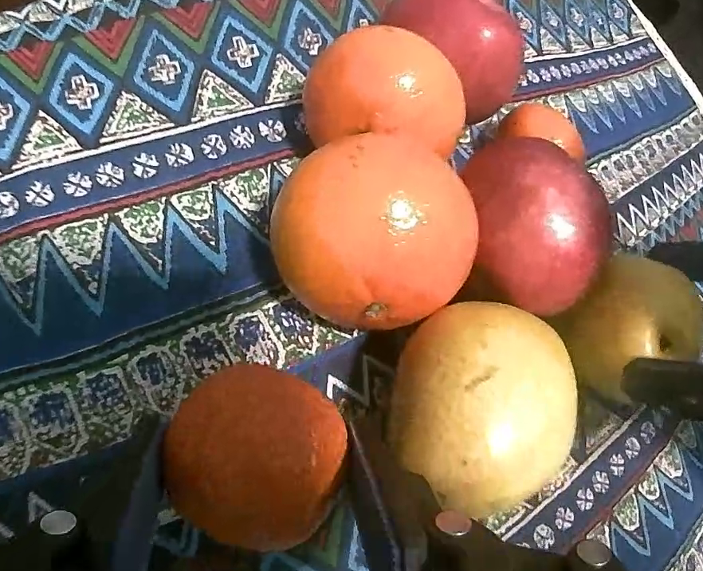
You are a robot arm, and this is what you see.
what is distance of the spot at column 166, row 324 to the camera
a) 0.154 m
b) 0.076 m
a)

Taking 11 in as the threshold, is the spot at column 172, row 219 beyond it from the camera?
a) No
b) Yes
a)

